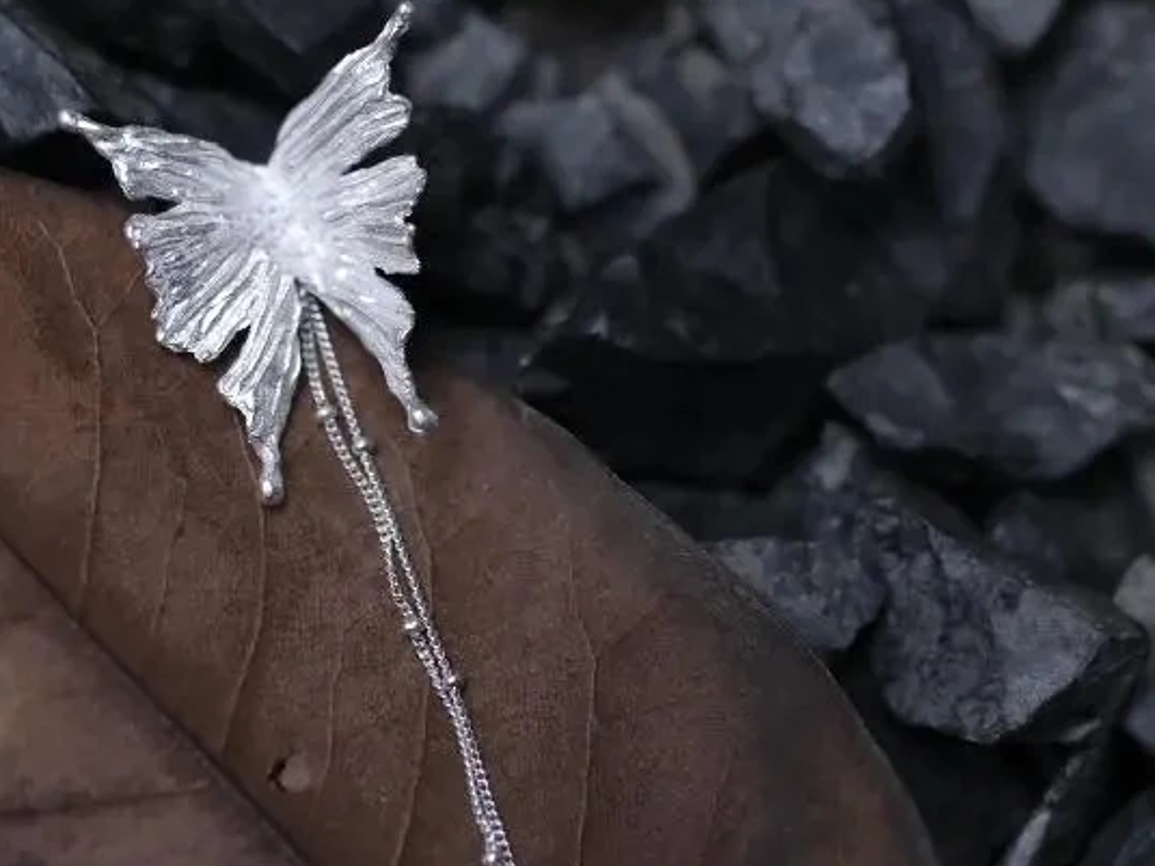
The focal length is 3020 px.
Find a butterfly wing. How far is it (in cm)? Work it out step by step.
Position in the image: (361, 199)
Endpoints: (344, 61), (413, 424)
Apparent size = √((413 − 344)² + (424 − 61)²) = 369 px
True size ≈ 2.5 cm
Depth = focal length × true size / apparent size = 3020 × 2.5 / 369 = 20.5 cm
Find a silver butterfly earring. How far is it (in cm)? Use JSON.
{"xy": [279, 307], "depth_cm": 20.1}
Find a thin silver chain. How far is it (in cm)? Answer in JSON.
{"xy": [482, 789], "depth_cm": 18.7}
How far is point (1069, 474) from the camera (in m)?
0.221
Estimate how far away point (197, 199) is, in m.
0.201
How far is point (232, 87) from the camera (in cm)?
22.8
